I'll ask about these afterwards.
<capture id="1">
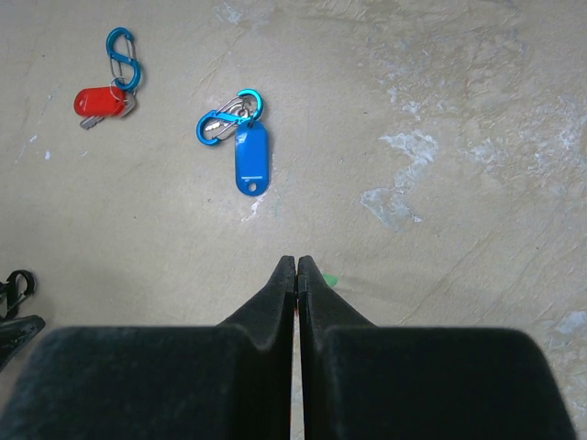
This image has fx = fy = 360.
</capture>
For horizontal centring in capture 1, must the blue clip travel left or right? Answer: right
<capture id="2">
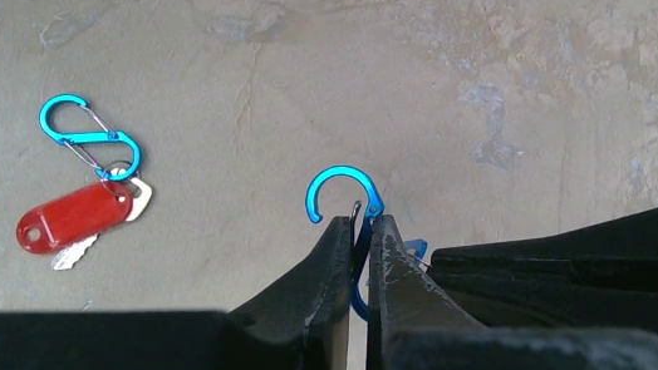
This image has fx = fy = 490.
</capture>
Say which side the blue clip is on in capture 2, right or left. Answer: left
